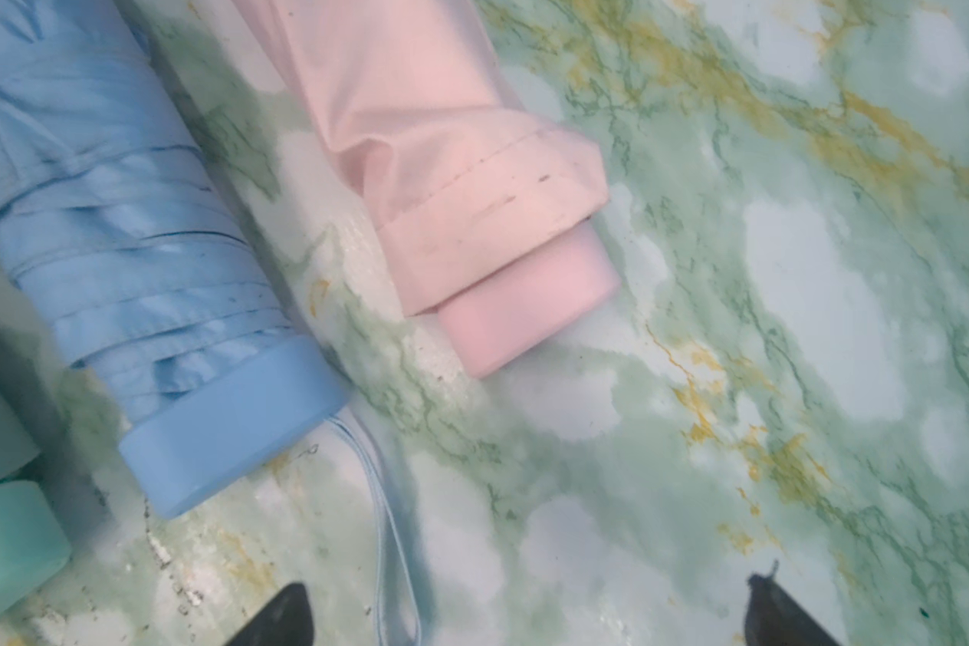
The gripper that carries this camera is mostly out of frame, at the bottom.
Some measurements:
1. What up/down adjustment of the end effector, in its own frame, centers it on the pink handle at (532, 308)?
2.5 centimeters up
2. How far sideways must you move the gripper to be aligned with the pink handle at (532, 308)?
0.4 centimeters to the right
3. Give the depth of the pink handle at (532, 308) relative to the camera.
14.7 centimeters
